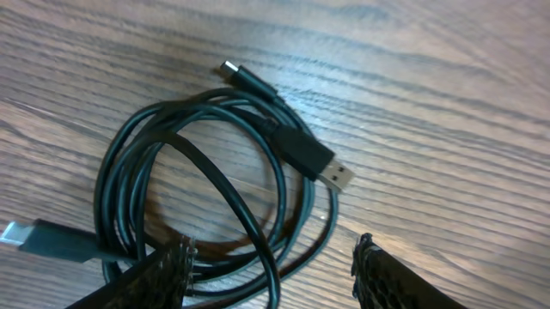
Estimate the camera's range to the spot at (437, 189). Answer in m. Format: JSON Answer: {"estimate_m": 0.179}
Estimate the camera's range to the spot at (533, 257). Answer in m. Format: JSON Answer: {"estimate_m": 0.202}
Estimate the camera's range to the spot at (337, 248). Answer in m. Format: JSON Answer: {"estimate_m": 0.173}
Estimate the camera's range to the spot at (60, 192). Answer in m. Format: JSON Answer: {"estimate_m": 0.140}
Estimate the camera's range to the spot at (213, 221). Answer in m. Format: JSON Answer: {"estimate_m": 0.156}
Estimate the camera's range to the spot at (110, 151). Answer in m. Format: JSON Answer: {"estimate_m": 0.135}
